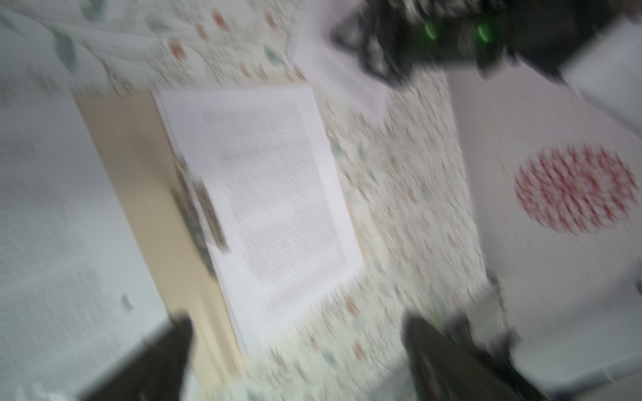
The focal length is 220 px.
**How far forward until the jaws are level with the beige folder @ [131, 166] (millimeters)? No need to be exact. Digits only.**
156

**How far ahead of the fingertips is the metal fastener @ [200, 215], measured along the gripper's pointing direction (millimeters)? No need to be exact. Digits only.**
154

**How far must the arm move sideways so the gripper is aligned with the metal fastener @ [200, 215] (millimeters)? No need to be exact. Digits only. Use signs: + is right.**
-109

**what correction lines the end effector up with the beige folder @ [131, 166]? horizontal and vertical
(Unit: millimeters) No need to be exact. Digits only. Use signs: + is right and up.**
[-167, 14]

